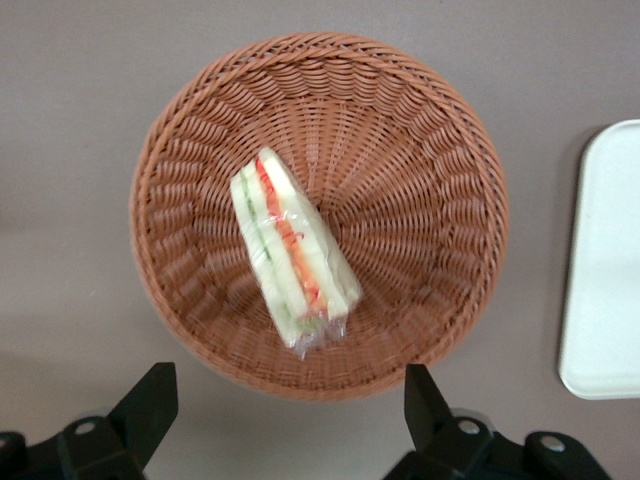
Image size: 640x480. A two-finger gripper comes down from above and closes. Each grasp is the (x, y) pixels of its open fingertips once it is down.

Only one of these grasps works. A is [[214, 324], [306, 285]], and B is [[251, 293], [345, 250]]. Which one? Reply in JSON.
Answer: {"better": "B", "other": "finger_hits_object"}

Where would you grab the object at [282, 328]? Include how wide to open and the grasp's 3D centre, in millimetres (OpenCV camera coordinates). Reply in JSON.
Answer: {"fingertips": [[250, 295], [342, 238]], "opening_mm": 76, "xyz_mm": [-19, 15, 265]}

